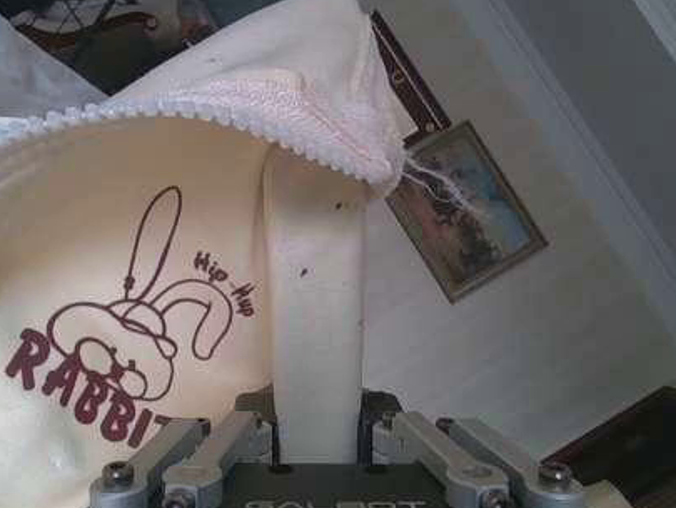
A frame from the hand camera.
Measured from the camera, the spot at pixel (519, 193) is 3.65 metres away.
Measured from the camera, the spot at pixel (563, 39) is 3.33 metres away.
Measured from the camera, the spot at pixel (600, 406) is 3.60 metres away.
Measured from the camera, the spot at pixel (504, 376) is 3.60 metres away.
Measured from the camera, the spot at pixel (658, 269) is 3.65 metres away.
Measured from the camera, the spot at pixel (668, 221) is 3.45 metres away.
